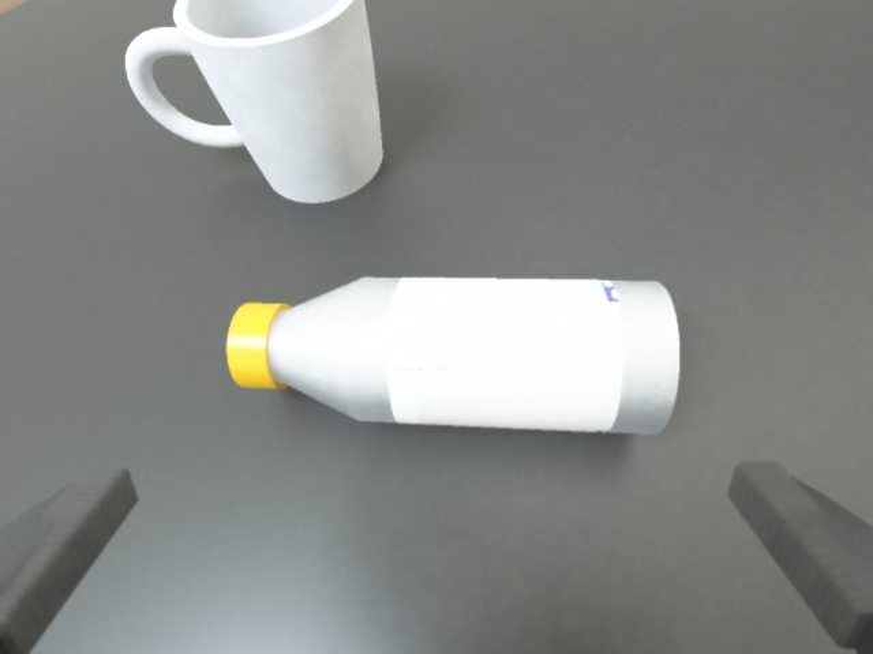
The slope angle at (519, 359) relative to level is 32°.
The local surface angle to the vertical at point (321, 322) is 66°.
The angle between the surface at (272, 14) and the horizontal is 87°.
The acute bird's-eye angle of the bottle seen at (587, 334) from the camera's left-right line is 4°.
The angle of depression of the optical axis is 59°.
